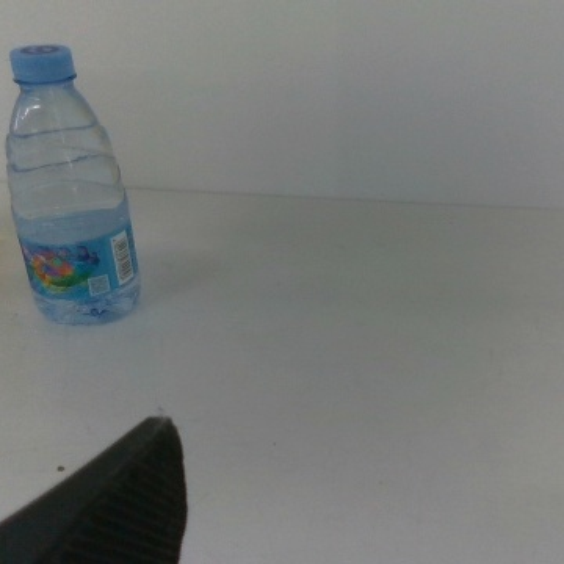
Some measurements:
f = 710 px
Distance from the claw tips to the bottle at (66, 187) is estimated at 343 mm.
